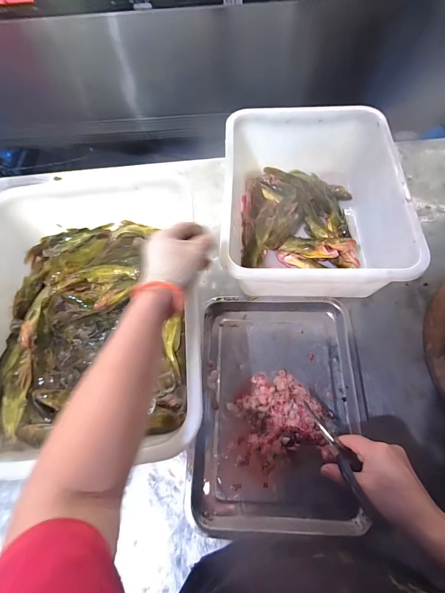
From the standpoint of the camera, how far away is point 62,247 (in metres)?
0.581

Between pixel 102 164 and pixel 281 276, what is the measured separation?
1.859 m

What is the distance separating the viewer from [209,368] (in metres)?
0.507

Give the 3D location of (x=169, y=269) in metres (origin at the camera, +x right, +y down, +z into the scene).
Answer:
(-0.060, -0.031, 0.344)

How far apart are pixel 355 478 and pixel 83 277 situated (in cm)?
51.8

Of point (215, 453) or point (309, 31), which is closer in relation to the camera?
point (215, 453)

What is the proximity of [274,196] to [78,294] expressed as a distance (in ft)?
1.403

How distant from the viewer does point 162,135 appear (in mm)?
1965

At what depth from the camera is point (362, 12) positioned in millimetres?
1135

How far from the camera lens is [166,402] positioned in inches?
18.12

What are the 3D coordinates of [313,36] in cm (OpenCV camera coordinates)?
(35.5, -101.9, 119.2)

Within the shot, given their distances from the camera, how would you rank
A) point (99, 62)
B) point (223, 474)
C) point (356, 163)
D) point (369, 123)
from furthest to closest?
point (99, 62)
point (356, 163)
point (369, 123)
point (223, 474)

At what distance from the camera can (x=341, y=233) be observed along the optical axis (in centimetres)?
57.8

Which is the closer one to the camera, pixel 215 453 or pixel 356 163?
pixel 215 453

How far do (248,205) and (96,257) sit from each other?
0.317m

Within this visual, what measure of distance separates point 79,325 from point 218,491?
338 millimetres

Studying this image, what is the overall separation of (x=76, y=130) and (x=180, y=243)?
1.882 meters

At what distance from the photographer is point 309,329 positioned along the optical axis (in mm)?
526

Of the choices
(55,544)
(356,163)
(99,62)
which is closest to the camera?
(55,544)

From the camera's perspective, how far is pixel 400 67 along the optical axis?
1261 mm

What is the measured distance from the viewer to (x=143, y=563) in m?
0.680

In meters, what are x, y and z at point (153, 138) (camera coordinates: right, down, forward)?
(-0.448, -1.027, 1.980)

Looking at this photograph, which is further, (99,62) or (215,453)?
(99,62)
